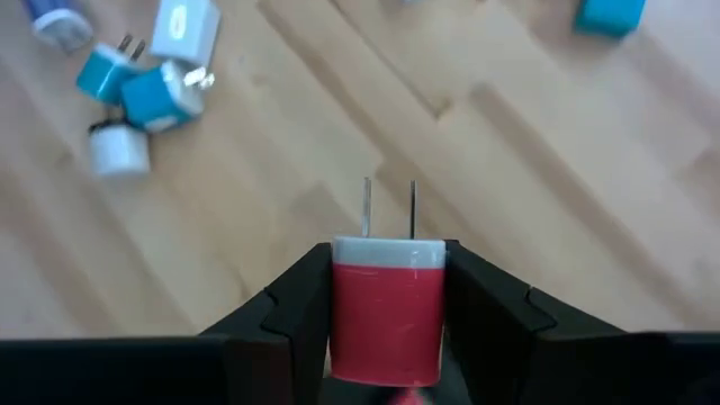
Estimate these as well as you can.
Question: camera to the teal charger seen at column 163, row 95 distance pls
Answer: about 0.244 m

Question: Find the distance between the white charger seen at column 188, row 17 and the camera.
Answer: about 0.251 m

